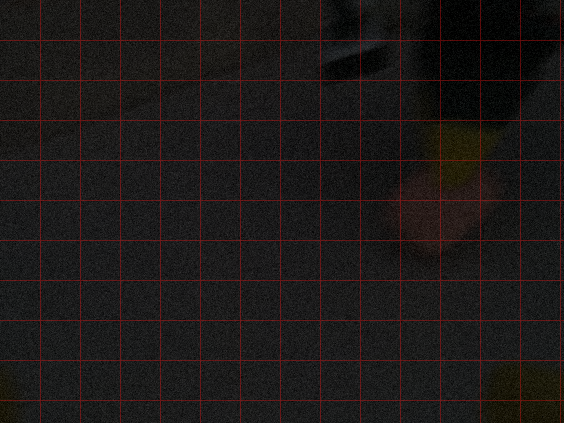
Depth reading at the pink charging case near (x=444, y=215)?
287 mm.
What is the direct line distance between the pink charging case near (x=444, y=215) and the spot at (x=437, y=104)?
61 mm.
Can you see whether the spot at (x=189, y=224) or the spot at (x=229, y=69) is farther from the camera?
The spot at (x=229, y=69).
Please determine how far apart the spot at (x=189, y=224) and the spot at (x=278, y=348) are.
128 mm.
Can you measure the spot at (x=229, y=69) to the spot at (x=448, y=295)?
463 mm.
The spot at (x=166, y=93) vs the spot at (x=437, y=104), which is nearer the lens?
The spot at (x=437, y=104).
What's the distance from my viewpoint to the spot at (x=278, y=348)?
257 mm.
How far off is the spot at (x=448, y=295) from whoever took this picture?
284 mm.
